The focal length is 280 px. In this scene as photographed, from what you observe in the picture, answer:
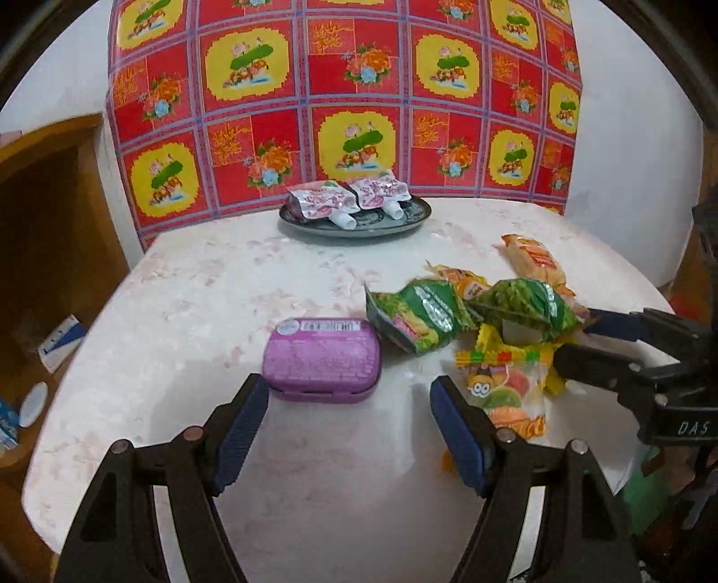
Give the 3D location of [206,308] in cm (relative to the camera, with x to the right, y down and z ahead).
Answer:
(-10.6, 0.2, 18.7)

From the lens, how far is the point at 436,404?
4.15 inches

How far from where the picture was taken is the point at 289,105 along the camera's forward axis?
0.290m

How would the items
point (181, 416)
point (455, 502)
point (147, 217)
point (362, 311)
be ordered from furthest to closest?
1. point (147, 217)
2. point (362, 311)
3. point (181, 416)
4. point (455, 502)

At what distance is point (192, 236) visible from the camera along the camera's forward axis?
309 mm

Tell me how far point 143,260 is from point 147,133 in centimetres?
19.5

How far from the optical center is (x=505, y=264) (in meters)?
0.227

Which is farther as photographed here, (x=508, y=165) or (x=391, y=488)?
(x=508, y=165)

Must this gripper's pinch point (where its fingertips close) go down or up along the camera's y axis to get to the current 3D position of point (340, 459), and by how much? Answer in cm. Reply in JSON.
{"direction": "down", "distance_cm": 3.0}

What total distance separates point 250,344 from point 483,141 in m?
0.462

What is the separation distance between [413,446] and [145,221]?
18.22 inches

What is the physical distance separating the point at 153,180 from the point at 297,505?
1.433ft

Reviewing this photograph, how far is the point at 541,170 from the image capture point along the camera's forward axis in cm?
40.3

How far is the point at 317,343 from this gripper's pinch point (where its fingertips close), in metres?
0.022

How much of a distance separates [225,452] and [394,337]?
8.7cm

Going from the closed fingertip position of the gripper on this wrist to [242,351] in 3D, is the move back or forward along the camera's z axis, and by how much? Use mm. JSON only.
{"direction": "forward", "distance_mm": 22}

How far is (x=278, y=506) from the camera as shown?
85 millimetres

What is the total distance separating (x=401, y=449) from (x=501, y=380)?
5.3cm

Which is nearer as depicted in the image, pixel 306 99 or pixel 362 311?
pixel 362 311

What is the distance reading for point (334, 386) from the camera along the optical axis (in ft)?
0.390

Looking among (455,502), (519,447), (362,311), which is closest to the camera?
(519,447)

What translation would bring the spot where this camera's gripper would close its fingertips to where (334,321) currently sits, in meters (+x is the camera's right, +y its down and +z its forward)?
(-0.007, -0.027, 0.015)

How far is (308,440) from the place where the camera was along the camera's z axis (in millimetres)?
110

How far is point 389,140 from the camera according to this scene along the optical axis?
0.347m

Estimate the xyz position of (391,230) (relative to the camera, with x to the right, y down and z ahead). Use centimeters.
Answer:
(4.1, -7.1, 24.6)

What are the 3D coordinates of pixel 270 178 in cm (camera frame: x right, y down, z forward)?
(-11.0, -18.3, 35.2)

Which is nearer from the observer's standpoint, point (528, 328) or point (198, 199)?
point (528, 328)
